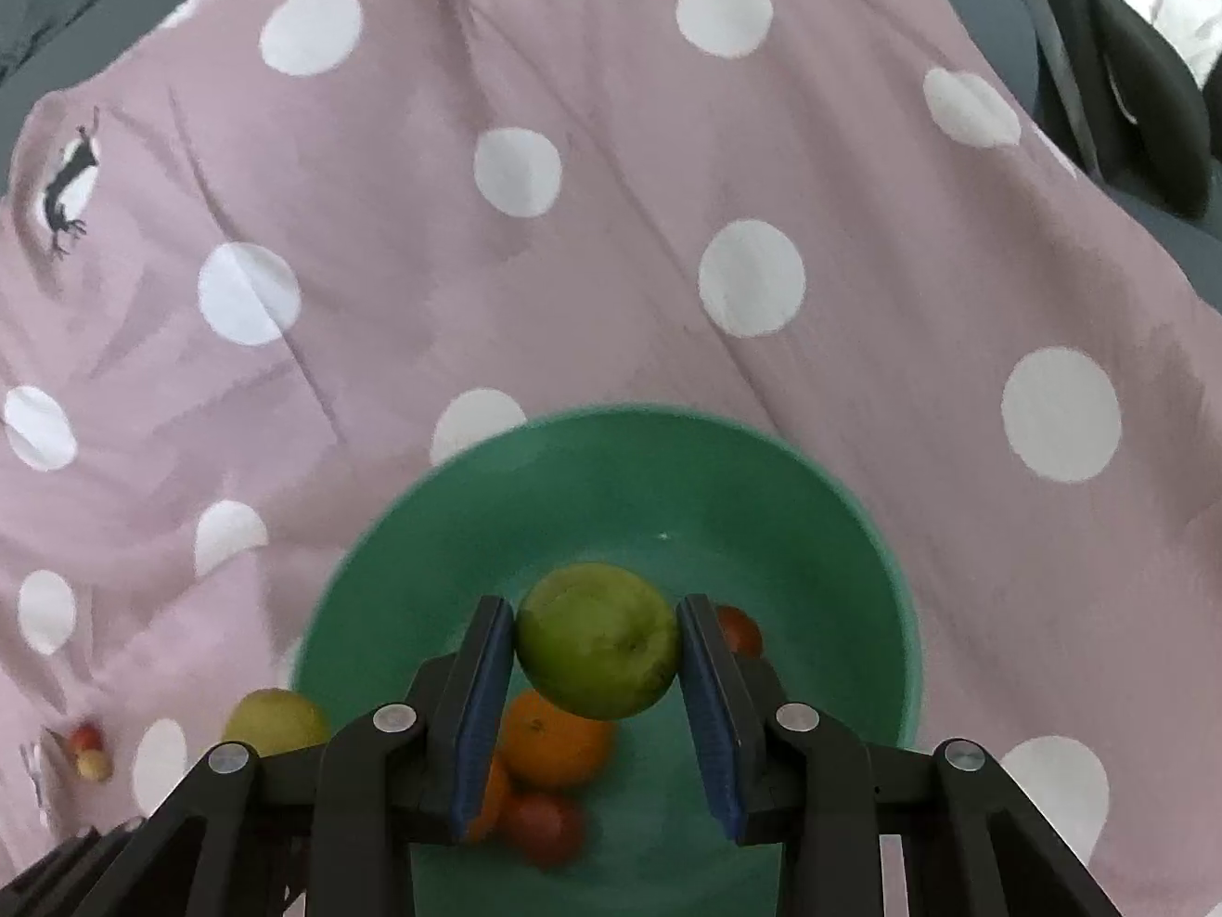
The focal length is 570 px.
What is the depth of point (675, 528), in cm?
24.8
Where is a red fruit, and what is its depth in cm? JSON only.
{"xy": [539, 825], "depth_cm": 17.2}
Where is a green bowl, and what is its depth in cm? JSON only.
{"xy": [709, 507], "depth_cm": 23.1}
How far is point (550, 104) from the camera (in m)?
0.335
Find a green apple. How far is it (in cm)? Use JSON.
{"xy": [596, 632], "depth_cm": 10.4}
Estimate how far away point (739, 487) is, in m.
0.213
